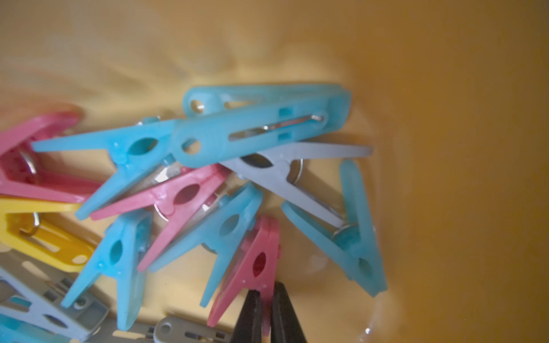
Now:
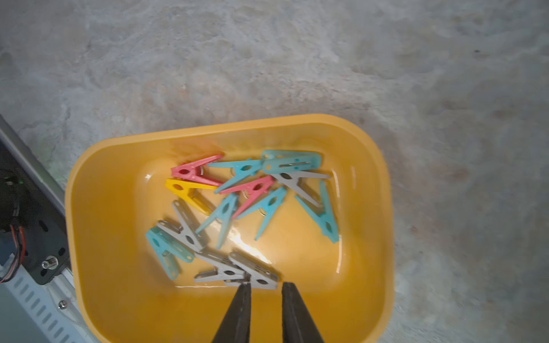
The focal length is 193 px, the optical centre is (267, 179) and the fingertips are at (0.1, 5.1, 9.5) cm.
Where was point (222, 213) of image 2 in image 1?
[112, 262]
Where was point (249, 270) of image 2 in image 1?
out of view
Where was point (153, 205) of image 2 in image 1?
out of view
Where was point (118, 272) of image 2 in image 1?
out of view
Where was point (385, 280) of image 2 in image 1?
out of view
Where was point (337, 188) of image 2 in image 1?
[386, 177]
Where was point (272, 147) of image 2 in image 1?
[211, 78]
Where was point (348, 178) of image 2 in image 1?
[414, 150]
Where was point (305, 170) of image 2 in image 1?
[308, 139]
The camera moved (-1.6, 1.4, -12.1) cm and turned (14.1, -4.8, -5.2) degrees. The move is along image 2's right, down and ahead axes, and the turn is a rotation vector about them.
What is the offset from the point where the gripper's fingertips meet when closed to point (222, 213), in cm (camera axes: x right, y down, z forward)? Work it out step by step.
Same point in image 1: (112, 262)
Lens distortion: small
With the camera's turn undone = (112, 262) rotated by (-14.1, 4.8, 5.2) degrees = (109, 302)
Parallax in x = 109 − 222 = -113 px
Pixels from centre = 109 − 267 = -158 px
Depth = (focal length × move right − pixels from centre × move ahead) ÷ parallax = (193 × (-1.6) − (-158) × (-12.1)) ÷ (-113) = (-308.8 − 1911.8) ÷ (-113) = -2220.6 ÷ (-113) = 19.7 cm
Right of the camera ≈ -4.5 cm
Down from the camera ≈ 3.2 cm
From the fingertips = (right, down, depth) − fingertips = (-4.5, 3.2, 19.7) − (0.1, 5.1, 9.5) = (-4.6, -1.9, 10.2) cm
Between the fingers? no
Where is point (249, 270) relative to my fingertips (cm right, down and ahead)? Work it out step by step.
Same point in image 1: out of view, so can't triangulate
Estimated depth ≈ 19.6 cm
Right of the camera ≈ -1.8 cm
Down from the camera ≈ 8.6 cm
From the fingertips = (right, down, depth) − fingertips = (-1.8, 8.6, 19.6) − (0.1, 5.1, 9.5) = (-1.9, 3.5, 10.1) cm
Between the fingers? no
